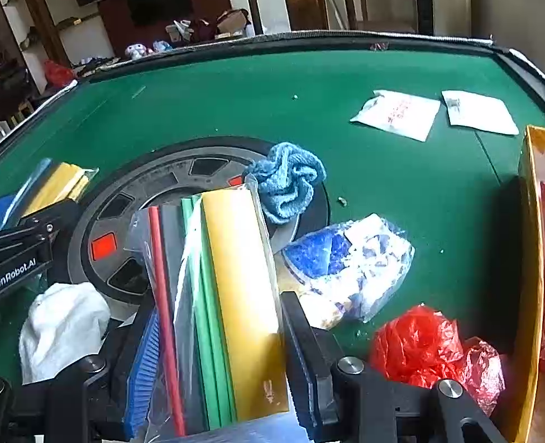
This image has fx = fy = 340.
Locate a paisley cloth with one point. no paisley cloth in this image
At which pixel can you see a red plastic bag, and how far away, in inches? x=424, y=346, 5.1 in
In this picture, how far from the camera is the spot at x=347, y=38 (inches)? 20.5
Find a white cloth. Give the pixel, then the depth in inches. x=64, y=323, 6.1 in
Work out how far the blue-and-white packet located at x=345, y=261 is from the camera's viewpoint. Report lengths in inches. 6.9
Compute the norm of the vector from the spot at x=268, y=144 to the spot at x=435, y=166. Report lengths in inches. 6.0
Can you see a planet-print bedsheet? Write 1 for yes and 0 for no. 0
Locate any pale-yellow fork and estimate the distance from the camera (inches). no pale-yellow fork visible
